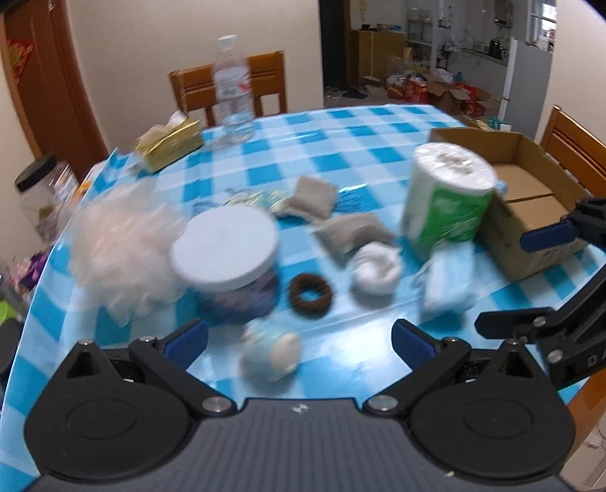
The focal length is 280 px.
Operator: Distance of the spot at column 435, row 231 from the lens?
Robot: 280 millimeters.
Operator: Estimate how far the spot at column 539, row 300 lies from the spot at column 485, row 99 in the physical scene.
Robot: 3908 millimeters.
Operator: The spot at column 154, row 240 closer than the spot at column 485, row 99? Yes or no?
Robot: Yes.
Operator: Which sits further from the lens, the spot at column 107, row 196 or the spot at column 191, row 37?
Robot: The spot at column 191, row 37.
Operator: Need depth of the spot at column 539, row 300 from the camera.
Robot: 244 millimeters.
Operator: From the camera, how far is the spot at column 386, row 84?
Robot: 3223 millimeters.
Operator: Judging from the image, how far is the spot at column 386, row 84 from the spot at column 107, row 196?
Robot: 3997 millimeters.
